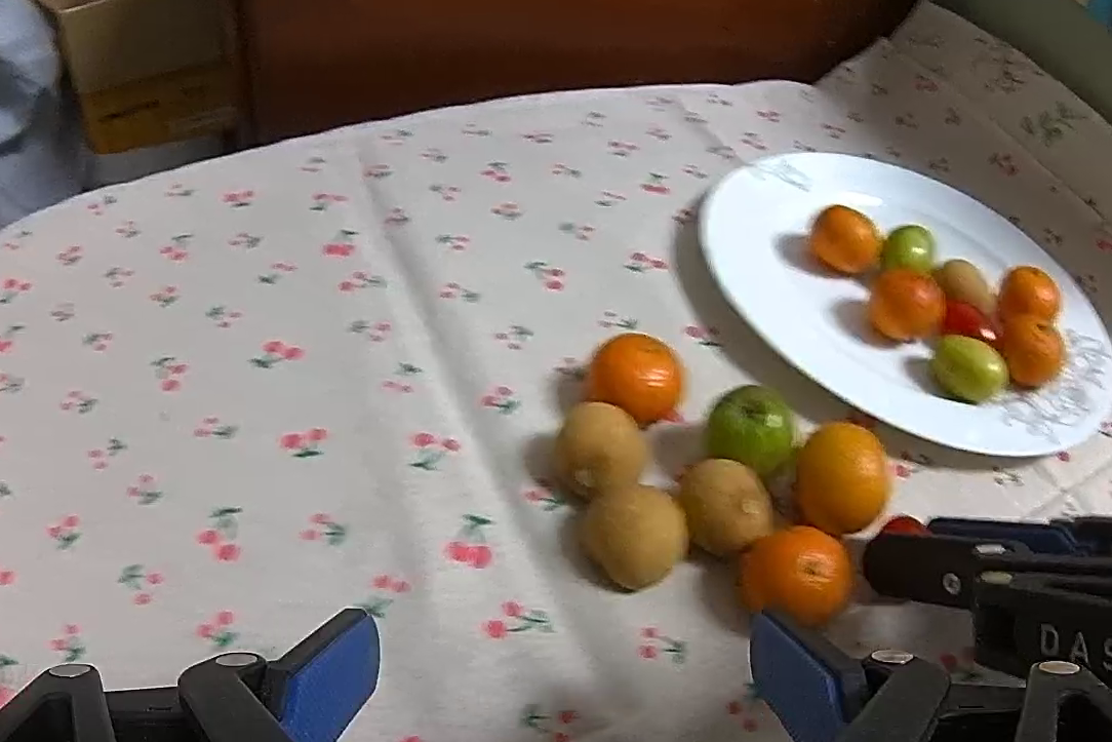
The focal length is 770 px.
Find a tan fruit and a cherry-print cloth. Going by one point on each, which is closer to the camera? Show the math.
Tan fruit: pixel (722, 494), depth ≈ 21.4 cm
Cherry-print cloth: pixel (204, 409), depth ≈ 24.4 cm
Depths: 21.4 < 24.4
Closer: tan fruit
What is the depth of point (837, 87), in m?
0.451
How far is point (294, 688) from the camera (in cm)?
10.3
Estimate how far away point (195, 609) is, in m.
0.197
